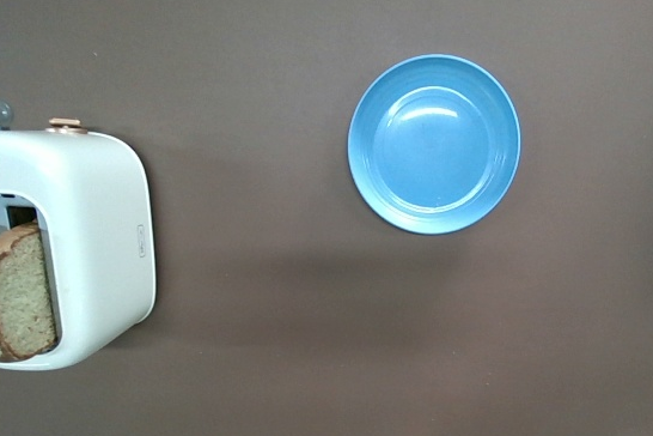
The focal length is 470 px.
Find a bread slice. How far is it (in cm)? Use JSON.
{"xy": [22, 306], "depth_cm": 39.3}
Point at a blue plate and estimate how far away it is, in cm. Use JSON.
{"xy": [434, 138], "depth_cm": 54.7}
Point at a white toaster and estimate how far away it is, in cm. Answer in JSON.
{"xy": [67, 176], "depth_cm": 41.1}
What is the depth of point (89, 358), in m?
0.618
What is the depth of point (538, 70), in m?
0.535
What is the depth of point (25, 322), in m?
0.397
